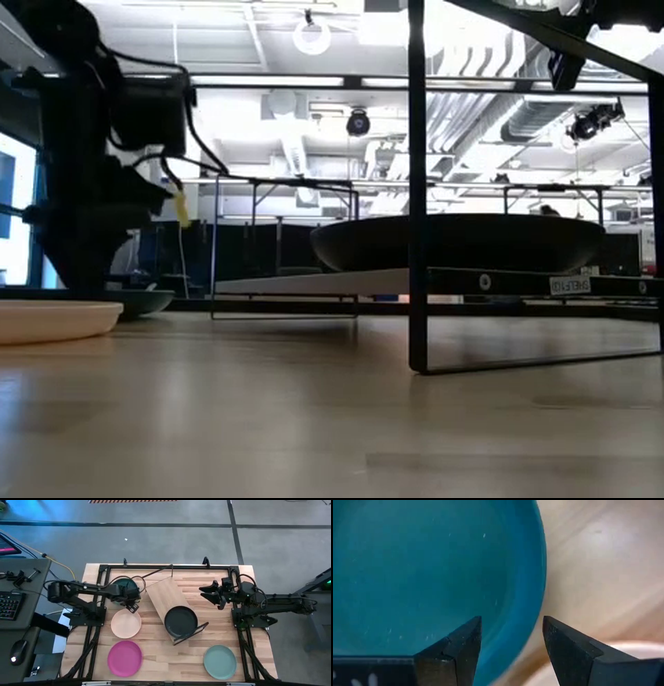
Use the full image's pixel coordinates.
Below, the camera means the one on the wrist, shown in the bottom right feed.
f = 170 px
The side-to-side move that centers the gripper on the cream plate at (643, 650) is 8.7 centimeters right.
